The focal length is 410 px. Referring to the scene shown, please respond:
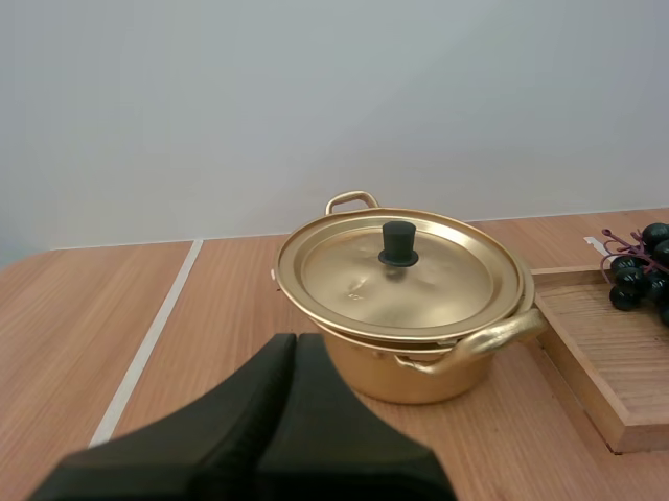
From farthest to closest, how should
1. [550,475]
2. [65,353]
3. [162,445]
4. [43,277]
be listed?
1. [43,277]
2. [65,353]
3. [550,475]
4. [162,445]

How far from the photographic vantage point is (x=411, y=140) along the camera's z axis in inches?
17.53

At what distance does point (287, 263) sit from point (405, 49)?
0.26m

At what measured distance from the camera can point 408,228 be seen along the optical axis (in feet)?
0.90

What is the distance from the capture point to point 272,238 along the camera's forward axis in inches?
19.13

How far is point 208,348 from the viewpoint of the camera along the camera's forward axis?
0.33 metres

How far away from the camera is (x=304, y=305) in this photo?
248 mm

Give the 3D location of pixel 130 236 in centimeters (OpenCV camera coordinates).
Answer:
(-25.5, -1.6, 48.7)

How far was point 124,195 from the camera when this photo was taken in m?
0.46

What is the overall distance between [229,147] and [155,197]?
0.354ft

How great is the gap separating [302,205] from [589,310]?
1.007 feet

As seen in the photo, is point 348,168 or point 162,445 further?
point 348,168

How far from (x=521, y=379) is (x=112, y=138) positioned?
1.470 feet

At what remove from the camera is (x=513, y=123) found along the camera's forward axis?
441 mm

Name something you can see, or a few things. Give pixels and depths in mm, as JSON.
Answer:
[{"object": "knob", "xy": [397, 242], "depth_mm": 269}, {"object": "pot", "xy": [392, 381], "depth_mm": 249}]

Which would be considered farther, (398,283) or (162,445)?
(398,283)

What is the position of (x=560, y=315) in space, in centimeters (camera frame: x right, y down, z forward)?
(17.7, 5.4, 32.7)

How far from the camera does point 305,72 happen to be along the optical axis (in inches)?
15.91
